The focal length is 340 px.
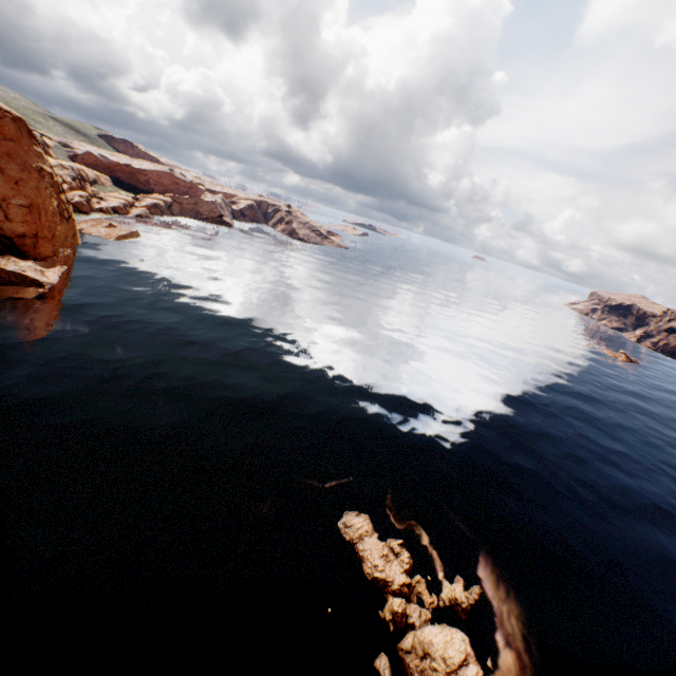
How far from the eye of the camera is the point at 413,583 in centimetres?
2091

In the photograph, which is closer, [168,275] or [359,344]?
[359,344]

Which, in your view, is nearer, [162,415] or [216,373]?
[162,415]

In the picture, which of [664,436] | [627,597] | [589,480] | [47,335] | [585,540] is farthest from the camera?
[664,436]

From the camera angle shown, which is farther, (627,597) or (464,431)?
(464,431)

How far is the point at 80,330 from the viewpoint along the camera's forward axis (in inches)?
1443

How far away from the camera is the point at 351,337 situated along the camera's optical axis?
55.9 metres

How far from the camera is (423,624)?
61.6 feet

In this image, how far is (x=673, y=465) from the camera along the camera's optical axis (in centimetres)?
4534

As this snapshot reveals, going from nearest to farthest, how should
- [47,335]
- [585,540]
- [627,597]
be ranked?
[627,597] → [585,540] → [47,335]

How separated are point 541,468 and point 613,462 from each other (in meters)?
13.3

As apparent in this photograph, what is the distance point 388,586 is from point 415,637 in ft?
9.13

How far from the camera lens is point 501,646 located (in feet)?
63.1

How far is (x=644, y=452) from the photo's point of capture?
46.5 metres

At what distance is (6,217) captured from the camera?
147 ft

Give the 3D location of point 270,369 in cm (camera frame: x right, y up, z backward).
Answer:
(-793, -368, -3994)

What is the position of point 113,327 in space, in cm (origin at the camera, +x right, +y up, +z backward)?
(-2579, 115, -3884)

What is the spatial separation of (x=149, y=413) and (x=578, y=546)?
121 ft

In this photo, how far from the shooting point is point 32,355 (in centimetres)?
3088

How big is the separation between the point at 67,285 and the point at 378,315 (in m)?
52.0

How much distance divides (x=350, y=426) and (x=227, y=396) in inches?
491

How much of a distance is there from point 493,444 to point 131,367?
3932cm

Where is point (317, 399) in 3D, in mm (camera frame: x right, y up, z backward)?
(-2239, -6718, -36750)
